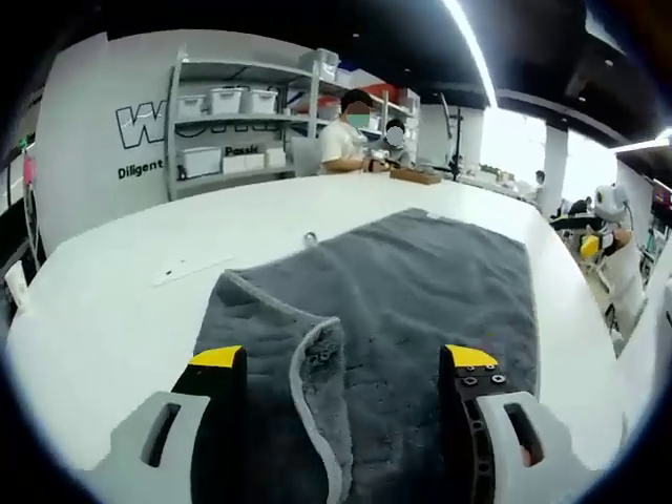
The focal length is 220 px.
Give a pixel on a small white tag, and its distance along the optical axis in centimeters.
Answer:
[310,239], 35.5 centimeters

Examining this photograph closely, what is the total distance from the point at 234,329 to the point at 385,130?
94.82 inches

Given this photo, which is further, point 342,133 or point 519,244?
point 342,133

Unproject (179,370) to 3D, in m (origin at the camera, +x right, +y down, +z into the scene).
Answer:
(-0.128, 0.094, 0.123)

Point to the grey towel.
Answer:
(420, 294)

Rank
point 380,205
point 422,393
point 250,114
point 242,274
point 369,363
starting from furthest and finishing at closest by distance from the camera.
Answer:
point 250,114 > point 380,205 > point 242,274 > point 369,363 > point 422,393

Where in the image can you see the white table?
(116, 294)

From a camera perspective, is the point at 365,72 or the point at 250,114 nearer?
the point at 250,114

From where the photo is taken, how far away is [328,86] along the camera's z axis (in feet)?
7.529

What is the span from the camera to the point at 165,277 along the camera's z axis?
231mm

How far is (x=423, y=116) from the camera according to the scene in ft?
16.717

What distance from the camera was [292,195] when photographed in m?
0.672

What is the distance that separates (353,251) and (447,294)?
0.143m

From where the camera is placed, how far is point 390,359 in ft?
0.499

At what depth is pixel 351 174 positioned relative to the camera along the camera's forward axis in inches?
50.70

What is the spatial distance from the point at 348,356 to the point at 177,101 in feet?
7.301

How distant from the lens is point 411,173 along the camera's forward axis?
1.203 m

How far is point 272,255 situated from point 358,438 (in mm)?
259

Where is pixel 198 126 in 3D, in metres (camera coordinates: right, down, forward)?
(-1.516, -1.344, 1.743)

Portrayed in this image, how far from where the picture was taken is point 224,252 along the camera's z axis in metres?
0.308
